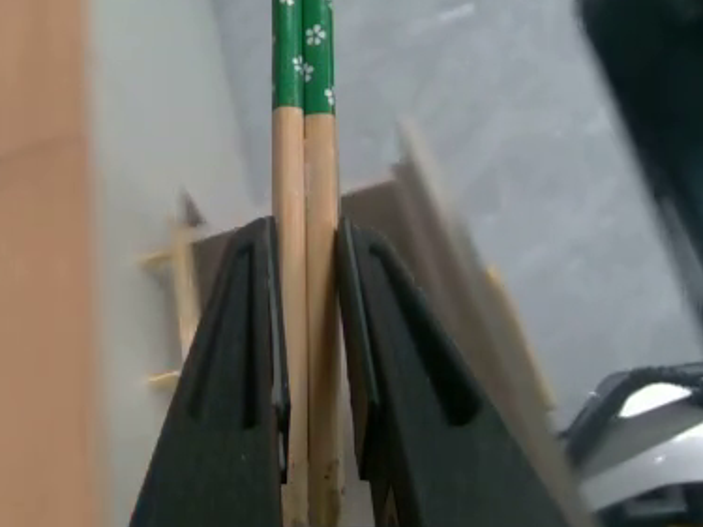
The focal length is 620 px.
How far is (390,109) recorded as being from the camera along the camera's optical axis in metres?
1.13

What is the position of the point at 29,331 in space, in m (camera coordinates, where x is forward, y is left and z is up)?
(0.211, 0.119, -0.025)

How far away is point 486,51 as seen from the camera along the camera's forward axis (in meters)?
1.18

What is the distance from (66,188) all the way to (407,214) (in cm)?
37.1

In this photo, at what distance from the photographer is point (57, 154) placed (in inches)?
10.19

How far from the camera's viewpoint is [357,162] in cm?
108.4

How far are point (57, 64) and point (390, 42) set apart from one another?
979 mm

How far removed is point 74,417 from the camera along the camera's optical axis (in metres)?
0.19

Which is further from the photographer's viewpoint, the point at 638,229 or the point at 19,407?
the point at 638,229

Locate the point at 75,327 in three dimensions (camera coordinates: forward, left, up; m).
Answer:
(0.209, 0.099, -0.023)

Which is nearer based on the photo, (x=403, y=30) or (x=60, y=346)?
(x=60, y=346)

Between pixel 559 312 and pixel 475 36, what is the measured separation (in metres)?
0.55

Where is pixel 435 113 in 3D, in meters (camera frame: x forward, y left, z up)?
(1.128, -0.146, 0.267)

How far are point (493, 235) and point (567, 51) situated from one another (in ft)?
1.34

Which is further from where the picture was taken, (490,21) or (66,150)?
(490,21)

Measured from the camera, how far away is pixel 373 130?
110.9cm

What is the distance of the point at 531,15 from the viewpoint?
1.22m

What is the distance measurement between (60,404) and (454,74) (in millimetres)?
1083

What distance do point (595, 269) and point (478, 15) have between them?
0.54 m

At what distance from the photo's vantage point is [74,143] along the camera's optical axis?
26.0 centimetres

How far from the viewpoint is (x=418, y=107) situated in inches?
44.57
